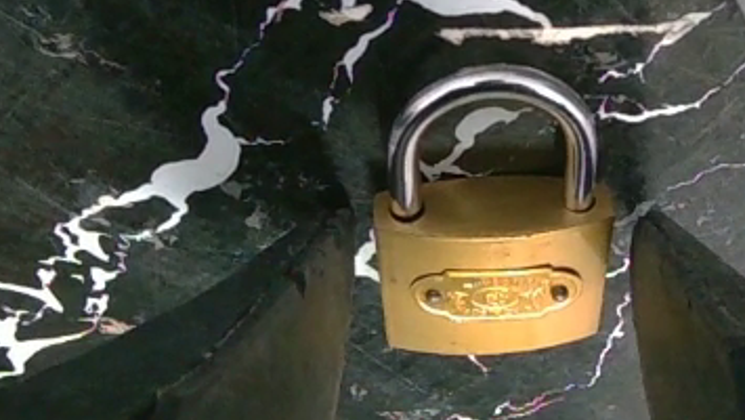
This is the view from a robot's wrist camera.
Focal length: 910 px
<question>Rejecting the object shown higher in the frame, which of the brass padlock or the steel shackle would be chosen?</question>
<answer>The brass padlock</answer>
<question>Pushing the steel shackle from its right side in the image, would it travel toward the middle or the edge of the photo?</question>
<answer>The middle</answer>
